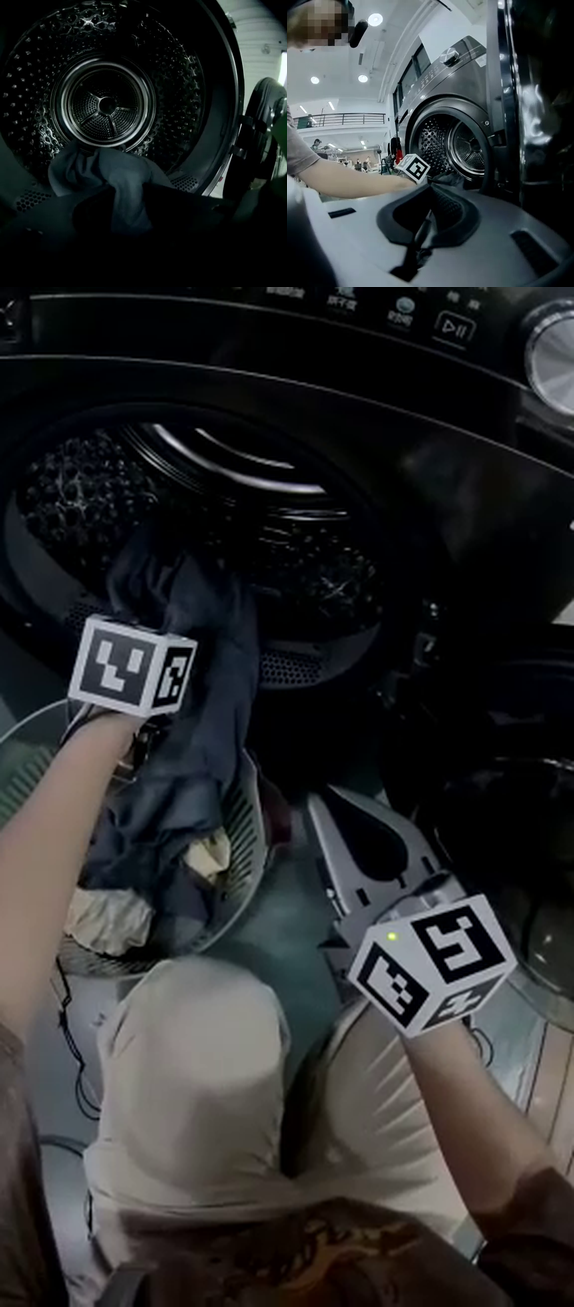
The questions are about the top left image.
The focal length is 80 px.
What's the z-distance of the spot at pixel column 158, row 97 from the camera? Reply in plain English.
About 0.471 metres from the camera.
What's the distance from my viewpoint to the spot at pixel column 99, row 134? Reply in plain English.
Depth: 0.445 metres.
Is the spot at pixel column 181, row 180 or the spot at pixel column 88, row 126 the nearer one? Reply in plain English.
The spot at pixel column 181, row 180 is closer.
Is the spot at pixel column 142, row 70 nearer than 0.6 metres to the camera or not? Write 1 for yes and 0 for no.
1
